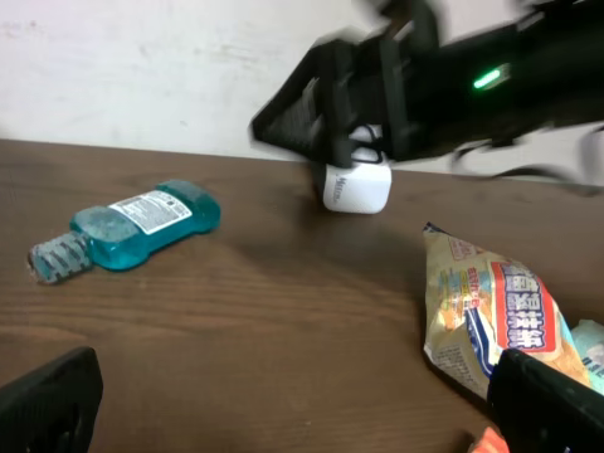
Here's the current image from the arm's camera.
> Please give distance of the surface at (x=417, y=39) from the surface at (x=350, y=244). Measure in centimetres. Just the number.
28.4
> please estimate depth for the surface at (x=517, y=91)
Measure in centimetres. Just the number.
18.9
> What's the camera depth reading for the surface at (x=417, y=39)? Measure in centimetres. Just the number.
21.6
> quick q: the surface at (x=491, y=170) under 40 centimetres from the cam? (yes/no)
No.
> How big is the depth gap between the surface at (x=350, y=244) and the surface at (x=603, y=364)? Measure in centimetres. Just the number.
13.3
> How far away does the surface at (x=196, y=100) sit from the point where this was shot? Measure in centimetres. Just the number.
56.1
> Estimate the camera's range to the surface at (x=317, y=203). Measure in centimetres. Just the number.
54.4
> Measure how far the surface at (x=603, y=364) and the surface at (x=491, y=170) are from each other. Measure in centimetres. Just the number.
47.2
